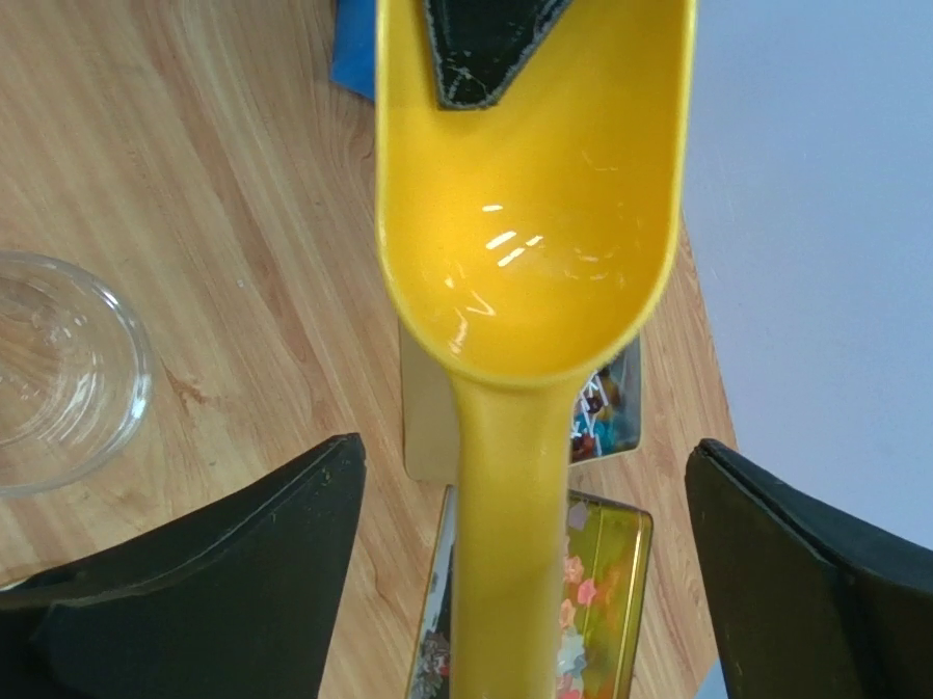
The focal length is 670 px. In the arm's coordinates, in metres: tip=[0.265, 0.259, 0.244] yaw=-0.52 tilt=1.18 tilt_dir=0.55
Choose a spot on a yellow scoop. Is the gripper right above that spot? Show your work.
Yellow scoop: at (529, 185)
Spot straight below the gripper: (142, 432)
Offset right in the picture ≈ -0.011 m (as if seen from straight overhead; perspective puts the point's pixel right of the landing spot)
Offset up in the picture ≈ 0.055 m
Picture right, in the arm's axes = (cos(yaw), sin(yaw)) = (cos(-0.52), sin(-0.52)) = (0.868, -0.497)
Picture up, in the arm's axes = (-sin(yaw), cos(yaw)) = (0.497, 0.868)
Move = offset right × picture right + offset up × picture up = -0.011 × (0.868, -0.497) + 0.055 × (0.497, 0.868) = (0.018, 0.053) m
New position = tip + move = (0.265, 0.259) + (0.018, 0.053) = (0.283, 0.312) m
Length of the move = √(0.018² + 0.053²) = 0.056 m
Lined up (within 0.02 m)? 0.056 ≥ 0.02, so no
